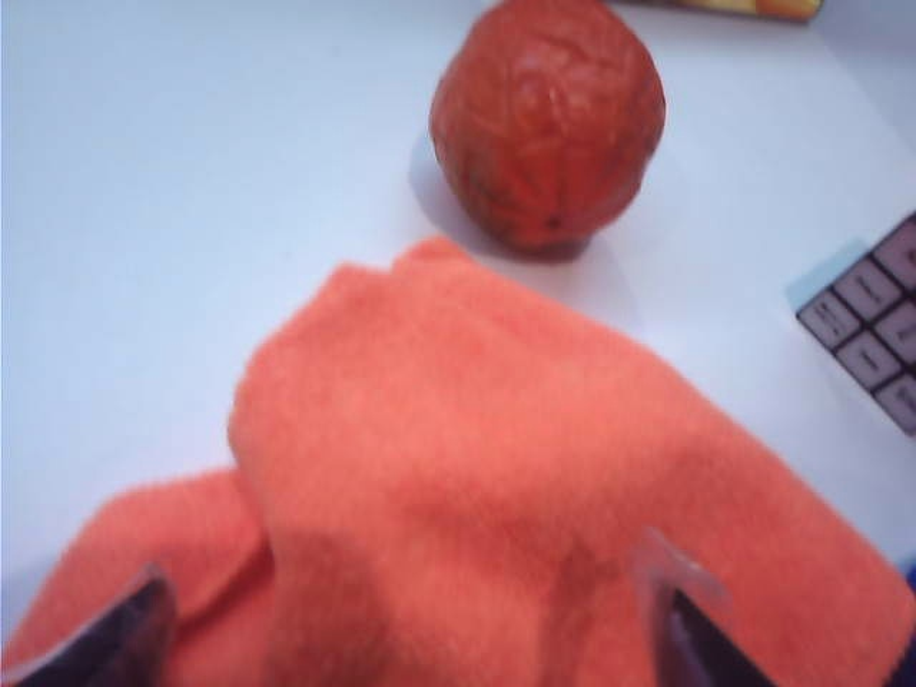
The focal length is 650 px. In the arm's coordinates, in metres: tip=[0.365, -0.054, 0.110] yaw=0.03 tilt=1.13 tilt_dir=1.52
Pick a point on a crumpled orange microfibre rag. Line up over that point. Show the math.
Crumpled orange microfibre rag: pixel (543, 528)
Going straight down, the gripper lands at: (395, 630)
Error right in the image ≈ 0.028 m
Error up in the image ≈ 0.021 m
Image right, in the arm's axes = (cos(yaw), sin(yaw)) = (cos(0.03), sin(0.03)) = (1.000, 0.030)
Image up, in the arm's axes = (-sin(yaw), cos(yaw)) = (-0.030, 1.000)
Move = error right · image right + error up · image up = 0.028 · (1.000, 0.030) + 0.021 · (-0.030, 1.000) = (0.027, 0.022) m
Target = tip + move = (0.365, -0.054) + (0.027, 0.022) = (0.392, -0.032) m
Distance to move = √(0.027² + 0.022²) = 0.035 m
Lined up already (within 0.02 m)? 0.035 ≥ 0.02, so no
